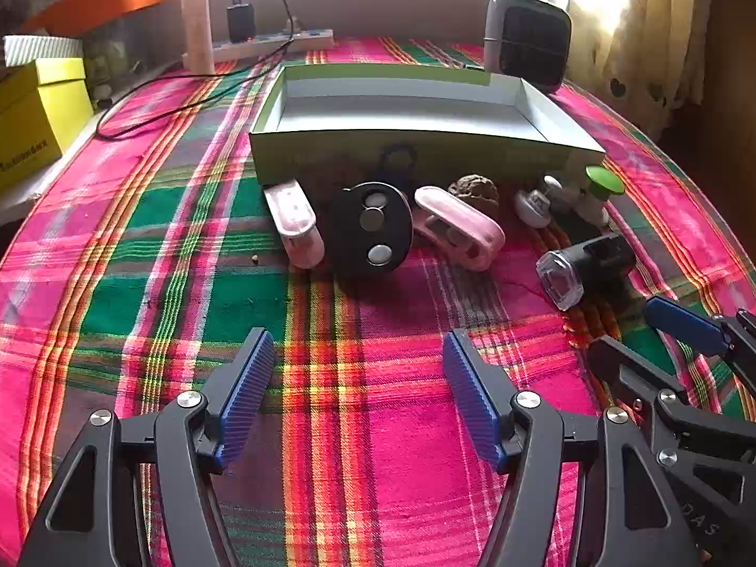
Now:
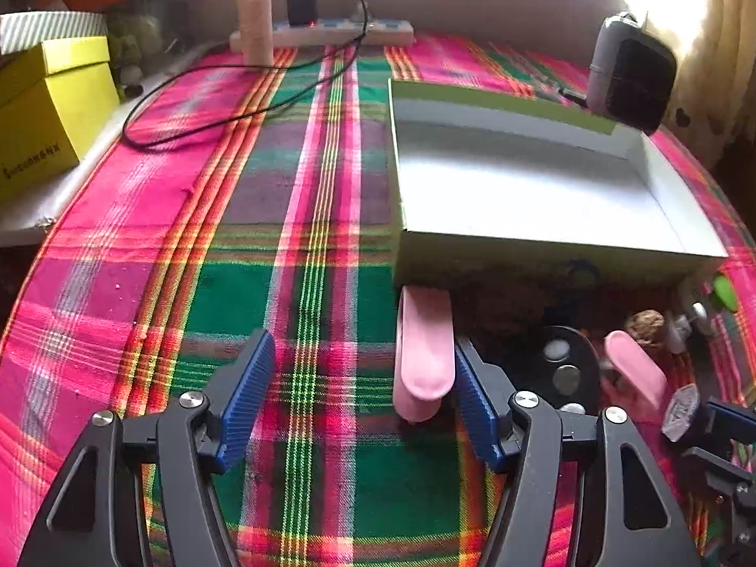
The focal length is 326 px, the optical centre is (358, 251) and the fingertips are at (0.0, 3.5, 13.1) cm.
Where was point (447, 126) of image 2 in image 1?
[336, 96]
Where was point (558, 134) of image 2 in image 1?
[442, 91]
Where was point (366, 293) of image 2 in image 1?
[242, 191]
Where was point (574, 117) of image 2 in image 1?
[457, 75]
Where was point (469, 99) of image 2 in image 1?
[357, 73]
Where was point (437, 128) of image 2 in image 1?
[325, 98]
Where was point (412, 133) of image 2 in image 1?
[303, 103]
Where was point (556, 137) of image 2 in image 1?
[442, 95]
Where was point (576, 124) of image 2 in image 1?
[460, 81]
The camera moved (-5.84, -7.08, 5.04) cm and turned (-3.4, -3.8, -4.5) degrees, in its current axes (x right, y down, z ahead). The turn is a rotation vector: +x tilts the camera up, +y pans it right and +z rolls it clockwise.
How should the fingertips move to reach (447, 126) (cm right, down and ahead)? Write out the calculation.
In image 1: (336, 96)
Lens distortion: too large to triangulate
Estimated depth ≈ 22.6 cm
Right of the camera ≈ 6.7 cm
Down from the camera ≈ -9.4 cm
From the fingertips = (right, down, depth) - fingertips = (6.7, -9.4, 22.6) - (0.0, 3.5, 13.1) = (6.7, -12.9, 9.5) cm
Is that point where the fingertips would close? no
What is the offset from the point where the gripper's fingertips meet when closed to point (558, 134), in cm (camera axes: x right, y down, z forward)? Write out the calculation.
In image 1: (442, 91)
Lens distortion: too large to triangulate
Estimated depth ≈ 21.8 cm
Right of the camera ≈ 16.4 cm
Down from the camera ≈ -9.6 cm
From the fingertips = (right, down, depth) - fingertips = (16.4, -9.6, 21.8) - (0.0, 3.5, 13.1) = (16.4, -13.1, 8.7) cm
Is that point where the fingertips would close? no
